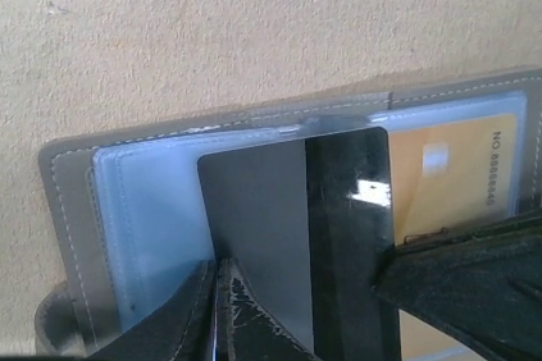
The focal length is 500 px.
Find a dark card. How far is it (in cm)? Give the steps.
Location: (258, 208)
Endpoints: (216, 256), (390, 246)
Size in the image = √((390 − 216)² + (256 − 246)²) = 174 px
True size ≈ 5.6 cm
Distance = focal length × true size / size in the image = 500 × 5.6 / 174 = 16.1 cm
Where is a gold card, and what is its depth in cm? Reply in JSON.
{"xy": [456, 164], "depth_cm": 15.5}
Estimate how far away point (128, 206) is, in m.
0.141
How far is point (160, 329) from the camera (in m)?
0.090
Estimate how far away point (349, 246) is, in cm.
15.6
